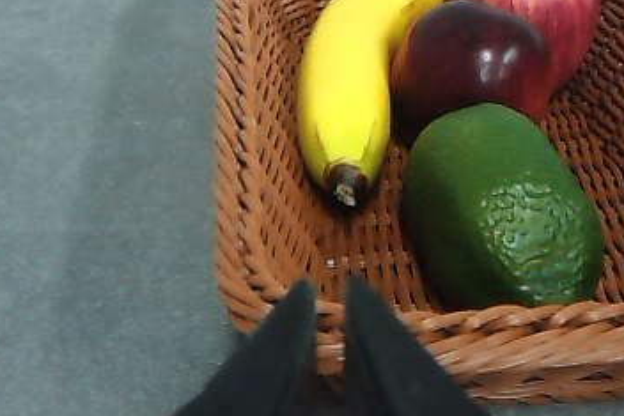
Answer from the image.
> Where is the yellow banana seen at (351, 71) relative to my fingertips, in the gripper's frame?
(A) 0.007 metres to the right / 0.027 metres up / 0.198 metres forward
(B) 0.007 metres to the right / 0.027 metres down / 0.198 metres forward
(B)
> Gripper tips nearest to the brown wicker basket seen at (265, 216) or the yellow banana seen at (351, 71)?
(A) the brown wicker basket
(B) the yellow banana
(A)
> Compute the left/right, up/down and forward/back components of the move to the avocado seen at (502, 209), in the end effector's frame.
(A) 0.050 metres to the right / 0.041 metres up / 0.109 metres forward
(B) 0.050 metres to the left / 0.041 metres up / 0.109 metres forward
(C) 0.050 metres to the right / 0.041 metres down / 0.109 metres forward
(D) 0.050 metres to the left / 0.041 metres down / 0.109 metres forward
(C)
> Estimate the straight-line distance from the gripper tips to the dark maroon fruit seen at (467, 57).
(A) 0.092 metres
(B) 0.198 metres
(B)
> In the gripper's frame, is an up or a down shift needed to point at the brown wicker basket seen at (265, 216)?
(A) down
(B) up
(A)
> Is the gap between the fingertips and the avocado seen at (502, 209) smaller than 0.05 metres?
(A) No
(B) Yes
(A)
